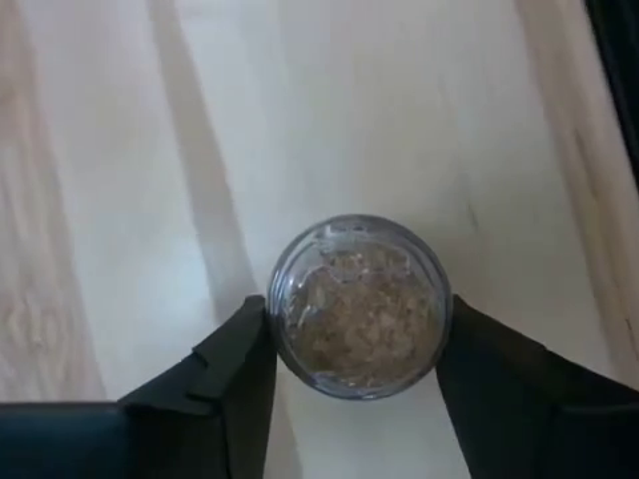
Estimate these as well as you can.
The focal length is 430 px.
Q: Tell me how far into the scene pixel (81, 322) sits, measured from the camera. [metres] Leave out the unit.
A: 0.146
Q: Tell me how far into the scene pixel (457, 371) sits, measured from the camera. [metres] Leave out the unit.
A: 0.088
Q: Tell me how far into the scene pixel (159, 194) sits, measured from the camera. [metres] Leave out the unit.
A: 0.147
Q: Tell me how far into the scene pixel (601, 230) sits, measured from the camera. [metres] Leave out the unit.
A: 0.142
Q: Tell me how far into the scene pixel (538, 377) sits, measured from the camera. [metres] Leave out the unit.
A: 0.065
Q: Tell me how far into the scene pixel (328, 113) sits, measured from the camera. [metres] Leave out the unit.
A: 0.147
